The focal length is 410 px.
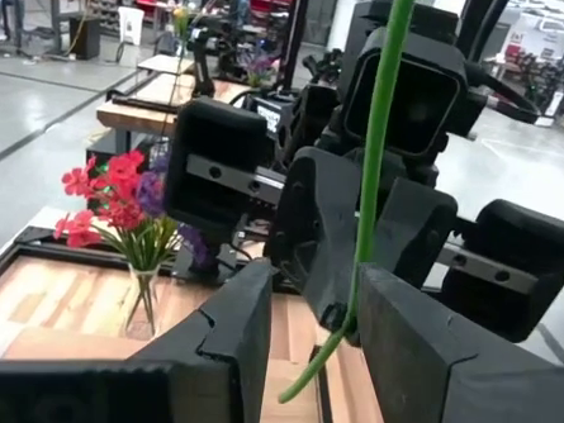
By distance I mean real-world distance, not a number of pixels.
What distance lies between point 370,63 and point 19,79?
17.117ft

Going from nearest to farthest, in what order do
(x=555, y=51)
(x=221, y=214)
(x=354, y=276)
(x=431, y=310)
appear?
(x=431, y=310) → (x=354, y=276) → (x=221, y=214) → (x=555, y=51)

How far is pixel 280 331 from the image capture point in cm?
77.0

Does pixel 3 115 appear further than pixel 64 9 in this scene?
No

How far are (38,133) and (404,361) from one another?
3847 mm

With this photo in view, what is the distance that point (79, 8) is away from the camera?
5245mm

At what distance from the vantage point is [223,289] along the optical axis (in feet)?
0.277

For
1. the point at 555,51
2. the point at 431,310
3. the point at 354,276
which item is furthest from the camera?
the point at 555,51

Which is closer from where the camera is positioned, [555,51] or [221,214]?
[221,214]

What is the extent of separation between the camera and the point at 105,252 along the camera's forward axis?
2.785 feet

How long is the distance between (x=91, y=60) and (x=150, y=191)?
5.866 m

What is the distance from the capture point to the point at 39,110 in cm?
370.1

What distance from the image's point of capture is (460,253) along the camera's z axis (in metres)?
0.188

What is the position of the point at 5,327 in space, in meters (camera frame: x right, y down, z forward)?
(-0.322, 0.135, 0.475)

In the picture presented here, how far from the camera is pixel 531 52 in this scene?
511.7 cm

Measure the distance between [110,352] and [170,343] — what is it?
47.3 cm

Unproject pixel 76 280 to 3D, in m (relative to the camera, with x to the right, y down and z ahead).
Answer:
(-0.388, 0.130, 0.773)

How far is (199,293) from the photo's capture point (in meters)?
0.817

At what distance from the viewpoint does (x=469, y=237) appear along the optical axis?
194 mm

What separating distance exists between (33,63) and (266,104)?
564.4 cm

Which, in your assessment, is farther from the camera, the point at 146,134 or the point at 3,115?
the point at 3,115

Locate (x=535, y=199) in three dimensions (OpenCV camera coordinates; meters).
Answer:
(2.333, -0.111, 3.756)

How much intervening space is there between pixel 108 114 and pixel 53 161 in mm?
1547
